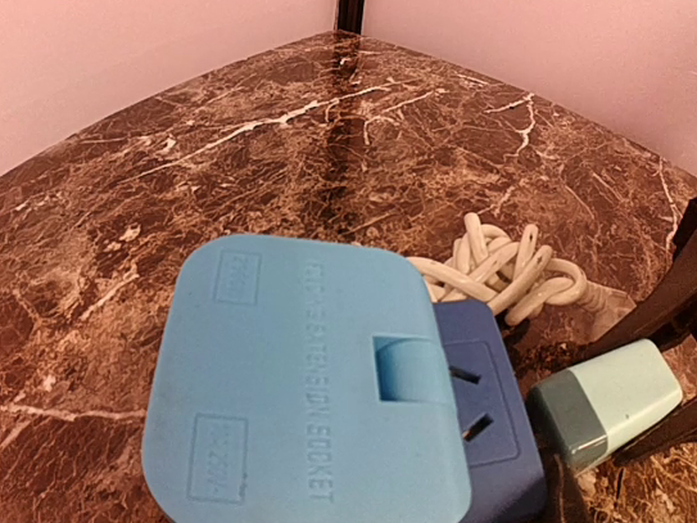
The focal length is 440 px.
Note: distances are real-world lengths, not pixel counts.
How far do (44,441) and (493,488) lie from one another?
18.9 centimetres

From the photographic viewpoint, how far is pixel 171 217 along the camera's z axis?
0.874ft

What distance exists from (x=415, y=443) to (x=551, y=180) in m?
0.327

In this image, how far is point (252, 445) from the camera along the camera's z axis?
0.063 m

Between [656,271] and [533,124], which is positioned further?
[533,124]

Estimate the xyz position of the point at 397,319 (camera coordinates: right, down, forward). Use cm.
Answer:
(1.0, 1.2, 8.8)

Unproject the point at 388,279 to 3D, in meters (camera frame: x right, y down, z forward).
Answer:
(0.009, 0.004, 0.096)

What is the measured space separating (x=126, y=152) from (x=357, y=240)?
207mm

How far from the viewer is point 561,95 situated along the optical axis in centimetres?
52.1

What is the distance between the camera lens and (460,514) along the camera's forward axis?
62 mm

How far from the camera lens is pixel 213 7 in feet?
1.420

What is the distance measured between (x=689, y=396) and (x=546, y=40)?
47.8 centimetres

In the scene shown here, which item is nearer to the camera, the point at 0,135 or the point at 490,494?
the point at 490,494

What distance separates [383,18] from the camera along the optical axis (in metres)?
0.618

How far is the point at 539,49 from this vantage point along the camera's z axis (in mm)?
505

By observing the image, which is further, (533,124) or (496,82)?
(496,82)

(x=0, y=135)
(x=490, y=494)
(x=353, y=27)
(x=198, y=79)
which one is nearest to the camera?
(x=490, y=494)

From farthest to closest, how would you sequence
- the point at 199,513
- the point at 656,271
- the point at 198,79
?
1. the point at 198,79
2. the point at 656,271
3. the point at 199,513

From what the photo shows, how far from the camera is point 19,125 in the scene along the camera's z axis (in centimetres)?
31.0

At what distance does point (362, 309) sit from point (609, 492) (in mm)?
170

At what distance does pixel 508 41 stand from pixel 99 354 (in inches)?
23.21

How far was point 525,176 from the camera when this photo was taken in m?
0.338

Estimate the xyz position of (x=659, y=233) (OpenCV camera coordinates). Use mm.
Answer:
(261, -25, 307)
